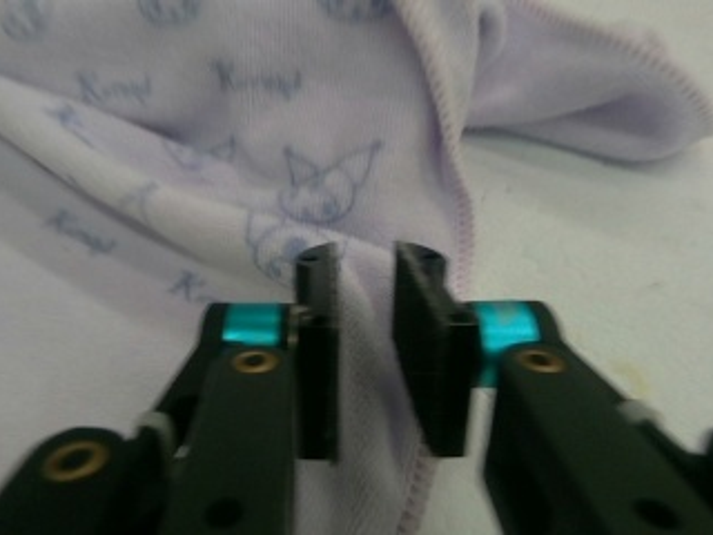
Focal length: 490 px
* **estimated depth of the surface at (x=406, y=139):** 118 millimetres
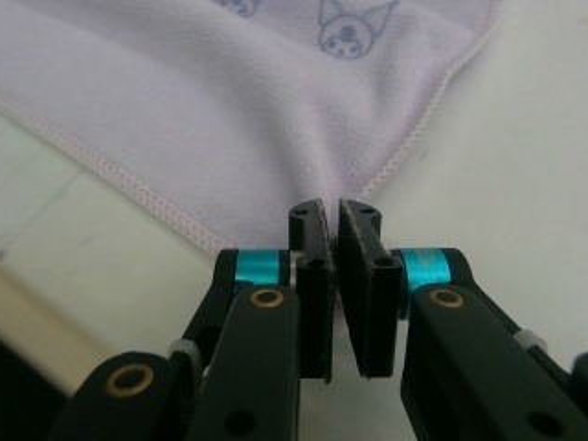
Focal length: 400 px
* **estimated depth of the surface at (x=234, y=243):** 107 millimetres
